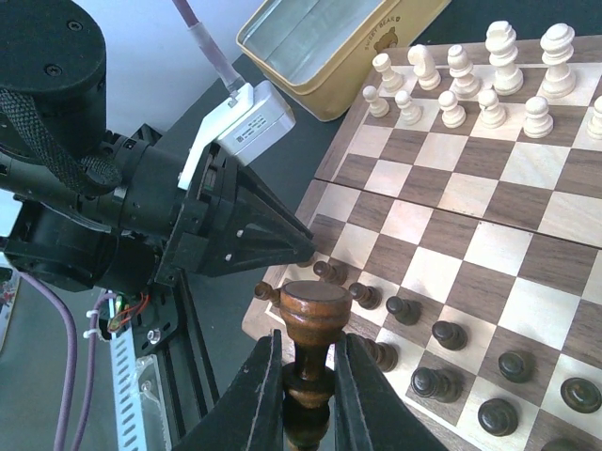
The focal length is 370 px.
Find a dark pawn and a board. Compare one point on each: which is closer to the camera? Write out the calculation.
Dark pawn: at (499, 417), depth: about 17.9 cm
Board: at (517, 281), depth: about 20.6 cm
Compare the depths: 17.9 < 20.6
Answer: dark pawn
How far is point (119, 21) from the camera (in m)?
0.519
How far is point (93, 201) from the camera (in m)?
0.215
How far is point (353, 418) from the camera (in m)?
0.061
